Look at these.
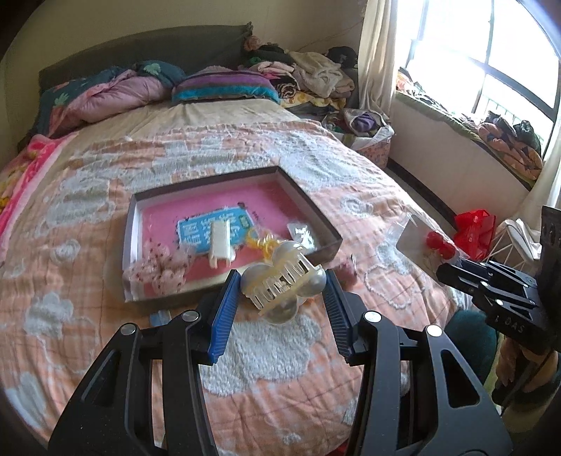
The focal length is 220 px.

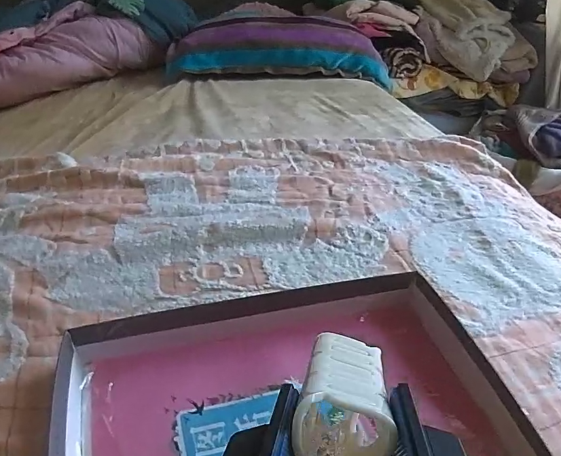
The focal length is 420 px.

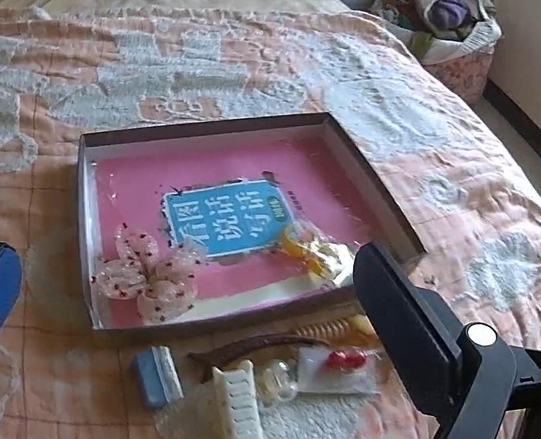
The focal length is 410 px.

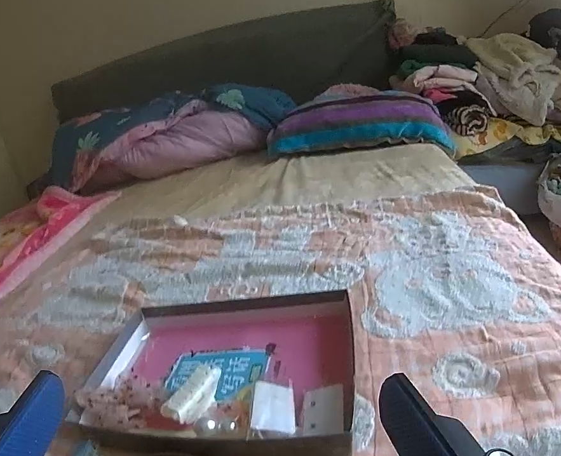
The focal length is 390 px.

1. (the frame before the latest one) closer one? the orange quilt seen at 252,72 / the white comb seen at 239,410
the white comb
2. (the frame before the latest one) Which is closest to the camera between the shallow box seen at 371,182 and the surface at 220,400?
the surface at 220,400
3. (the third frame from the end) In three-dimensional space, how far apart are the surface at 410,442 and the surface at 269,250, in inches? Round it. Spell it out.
fourteen inches
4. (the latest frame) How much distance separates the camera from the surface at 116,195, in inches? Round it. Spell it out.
fifty-four inches
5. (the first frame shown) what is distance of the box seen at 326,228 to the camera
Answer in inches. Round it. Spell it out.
thirteen inches
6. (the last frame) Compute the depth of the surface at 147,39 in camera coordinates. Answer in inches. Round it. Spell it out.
eighty-six inches
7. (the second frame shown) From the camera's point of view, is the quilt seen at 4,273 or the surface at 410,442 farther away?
the quilt seen at 4,273
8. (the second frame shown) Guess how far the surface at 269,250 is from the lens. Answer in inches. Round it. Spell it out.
seventeen inches
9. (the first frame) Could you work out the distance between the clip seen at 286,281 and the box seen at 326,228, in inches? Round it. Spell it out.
ten inches
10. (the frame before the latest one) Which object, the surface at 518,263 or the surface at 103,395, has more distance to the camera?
the surface at 518,263
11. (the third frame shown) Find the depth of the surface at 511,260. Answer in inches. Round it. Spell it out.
eighteen inches
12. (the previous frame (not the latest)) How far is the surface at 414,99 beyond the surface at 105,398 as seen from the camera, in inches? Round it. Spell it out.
fifteen inches
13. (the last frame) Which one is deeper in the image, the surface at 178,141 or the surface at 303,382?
the surface at 178,141
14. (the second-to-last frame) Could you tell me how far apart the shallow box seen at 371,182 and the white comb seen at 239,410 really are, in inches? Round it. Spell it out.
eleven inches
